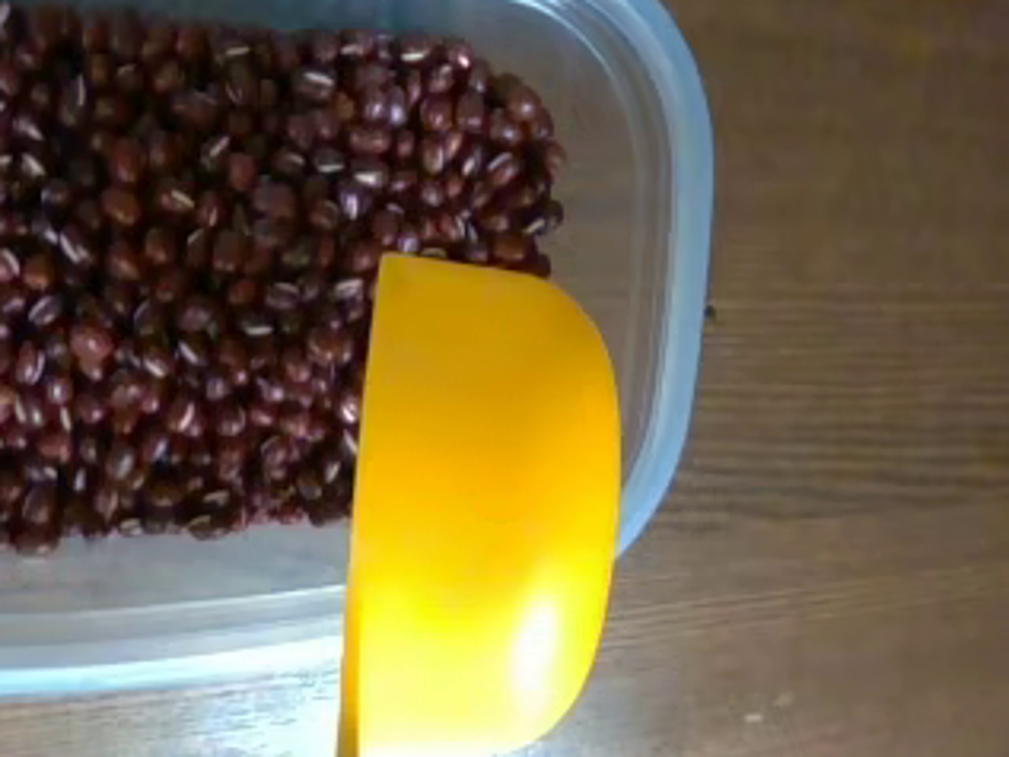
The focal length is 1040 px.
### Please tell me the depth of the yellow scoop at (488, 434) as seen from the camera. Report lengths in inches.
4.1 inches

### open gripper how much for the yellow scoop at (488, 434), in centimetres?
2.7 centimetres

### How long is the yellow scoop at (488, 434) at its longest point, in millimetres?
51 millimetres

